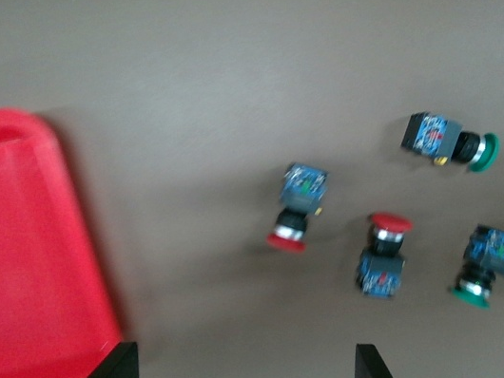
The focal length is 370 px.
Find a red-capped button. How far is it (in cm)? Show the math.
Position in the image: (387, 221)
Opposite edges: (371, 217), (411, 227)
Apparent span = √((411 − 371)² + (227 − 217)²) = 41 px
True span ≈ 3.7 cm
Distance from the camera = focal length × true span / apparent span = 370 × 3.7 / 41 = 33.4 cm
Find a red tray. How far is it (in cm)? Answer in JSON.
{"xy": [41, 326], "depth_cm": 36.5}
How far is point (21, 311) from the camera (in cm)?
36.1
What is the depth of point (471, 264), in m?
0.373
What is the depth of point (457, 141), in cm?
33.7
